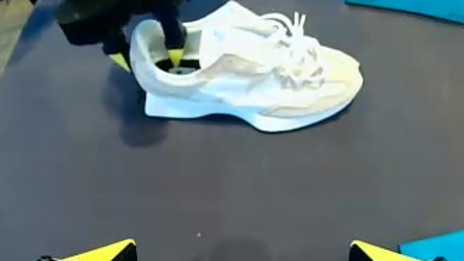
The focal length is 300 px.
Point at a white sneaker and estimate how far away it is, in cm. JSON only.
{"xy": [253, 68], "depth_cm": 29.4}
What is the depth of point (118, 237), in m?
0.317
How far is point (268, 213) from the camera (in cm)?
33.3
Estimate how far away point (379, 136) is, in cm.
37.1
